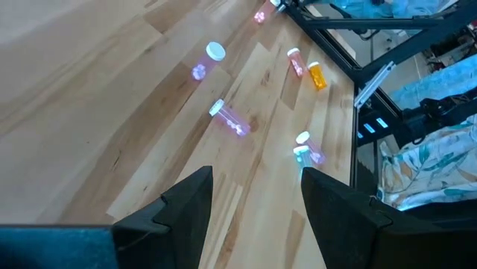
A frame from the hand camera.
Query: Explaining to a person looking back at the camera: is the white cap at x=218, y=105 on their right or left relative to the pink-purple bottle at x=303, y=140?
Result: right
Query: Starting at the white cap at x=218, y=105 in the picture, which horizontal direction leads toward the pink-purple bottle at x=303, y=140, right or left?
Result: right
